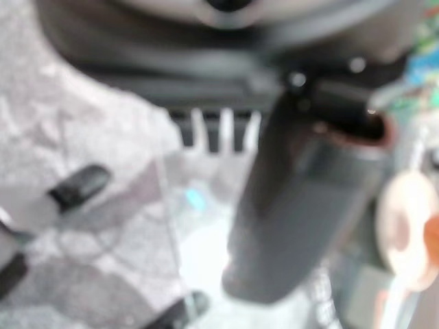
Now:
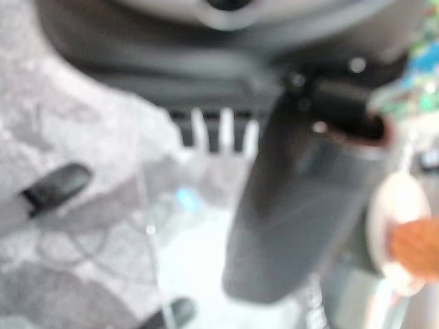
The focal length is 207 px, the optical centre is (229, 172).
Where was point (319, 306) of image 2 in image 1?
[329, 299]
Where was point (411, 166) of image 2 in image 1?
[421, 163]
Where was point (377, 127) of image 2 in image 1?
on the gripper
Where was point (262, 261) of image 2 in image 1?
moved
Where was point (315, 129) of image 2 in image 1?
on the gripper
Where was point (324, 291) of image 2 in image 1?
[333, 285]
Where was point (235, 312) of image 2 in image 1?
hidden
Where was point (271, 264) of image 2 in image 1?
moved
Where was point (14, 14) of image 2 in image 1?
[32, 23]
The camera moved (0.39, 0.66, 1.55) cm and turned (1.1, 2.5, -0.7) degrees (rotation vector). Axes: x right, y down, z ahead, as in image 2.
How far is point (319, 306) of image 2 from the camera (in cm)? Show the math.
Same point in image 1: (329, 299)
Lens distortion: small
Corrected for the turn = (329, 299) rotated by (-1.1, -2.5, 0.7) degrees = (318, 303)
Disparity in y = 303 - 306 = -3 px, too small to triangulate
Depth ≈ 26.7 cm
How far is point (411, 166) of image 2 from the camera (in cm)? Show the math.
Same point in image 1: (421, 163)
Lens distortion: small
Corrected for the turn = (421, 163) rotated by (-1.1, -2.5, 0.7) degrees = (405, 169)
Disparity in x = 405 - 411 = -6 px, too small to triangulate
Depth ≈ 44.0 cm
